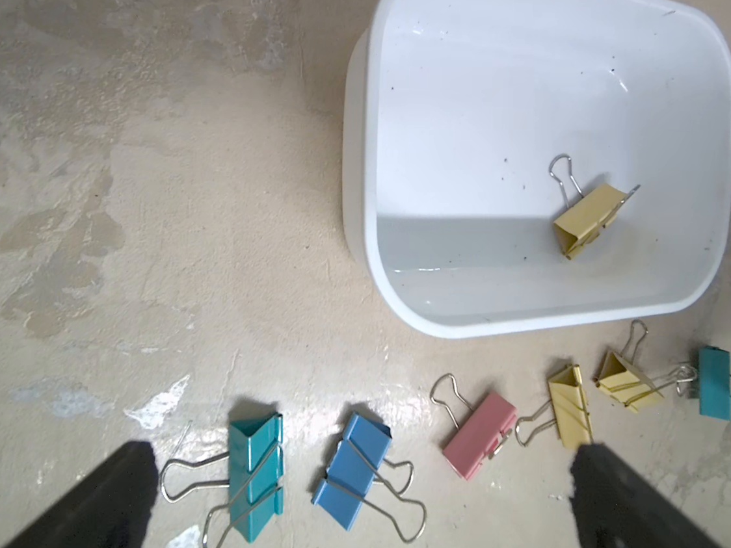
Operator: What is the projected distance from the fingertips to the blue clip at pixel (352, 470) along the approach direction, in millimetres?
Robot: 93 millimetres
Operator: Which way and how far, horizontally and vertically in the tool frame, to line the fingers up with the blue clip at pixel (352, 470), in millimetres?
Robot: Left 8 millimetres, down 136 millimetres
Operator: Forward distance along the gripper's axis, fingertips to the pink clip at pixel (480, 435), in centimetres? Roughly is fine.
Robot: 12 centimetres
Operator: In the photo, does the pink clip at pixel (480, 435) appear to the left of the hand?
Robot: Nope
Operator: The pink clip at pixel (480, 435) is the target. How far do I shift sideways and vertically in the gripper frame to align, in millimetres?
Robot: Right 69 millimetres, down 146 millimetres
